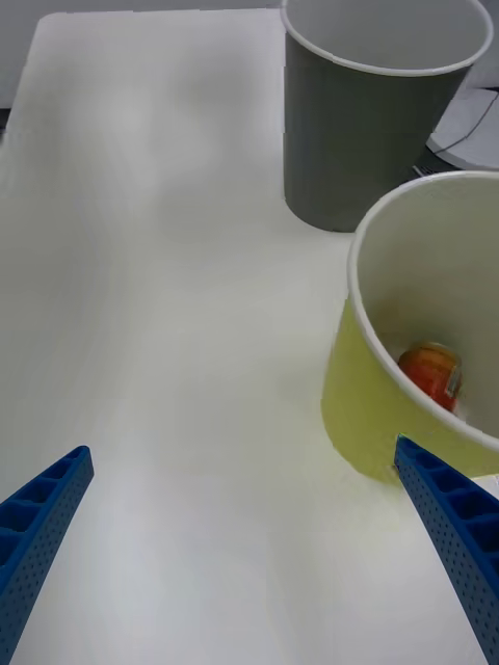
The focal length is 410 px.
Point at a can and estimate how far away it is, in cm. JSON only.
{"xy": [431, 376], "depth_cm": 40.0}
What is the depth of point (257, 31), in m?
0.85
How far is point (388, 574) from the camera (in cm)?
38.3
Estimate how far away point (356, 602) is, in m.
0.37
